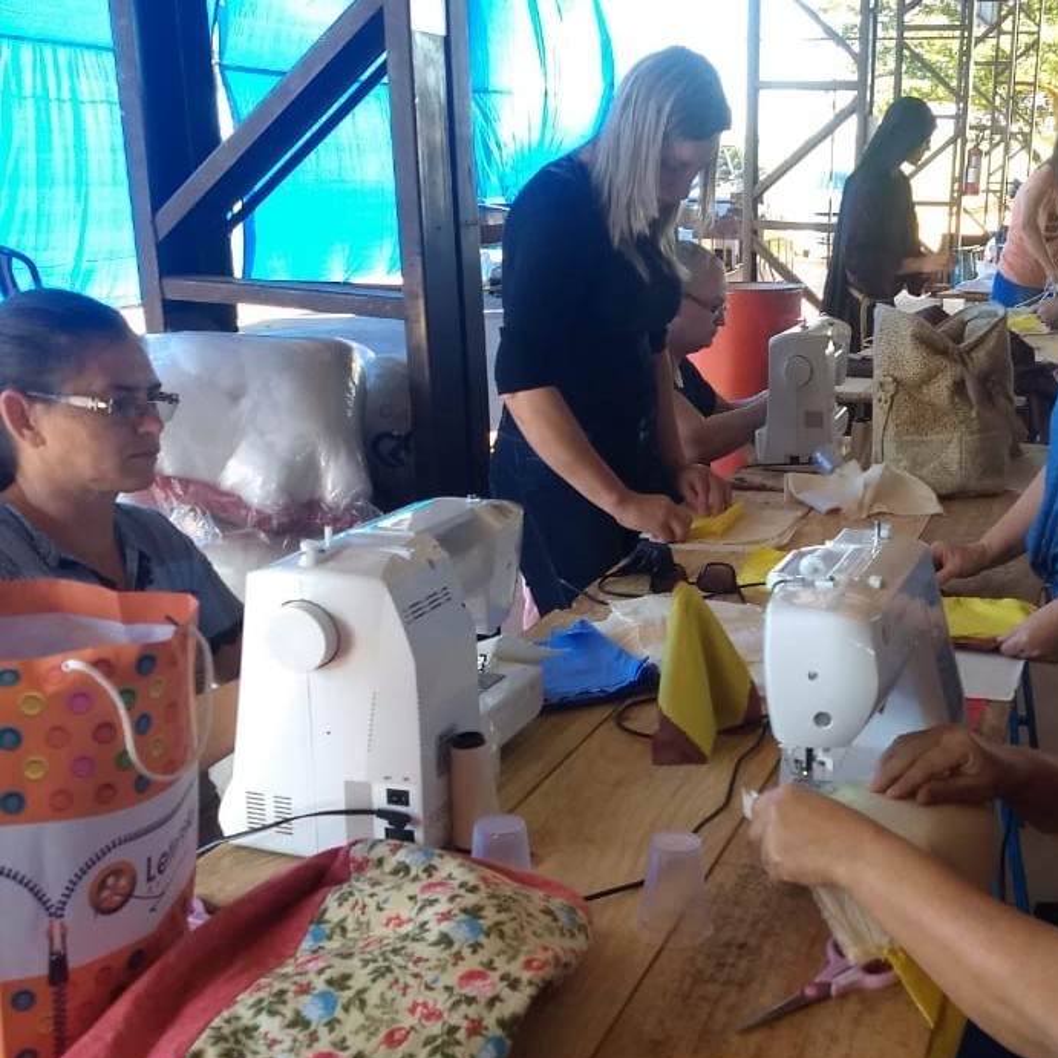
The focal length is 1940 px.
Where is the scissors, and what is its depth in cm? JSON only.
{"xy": [827, 985], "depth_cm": 157.2}
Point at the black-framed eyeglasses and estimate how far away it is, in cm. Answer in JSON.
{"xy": [115, 403], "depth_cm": 215.7}
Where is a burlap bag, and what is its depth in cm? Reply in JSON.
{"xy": [946, 400], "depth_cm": 305.4}
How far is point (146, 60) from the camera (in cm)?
281.5
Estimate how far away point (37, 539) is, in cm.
210.5
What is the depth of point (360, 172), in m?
3.165
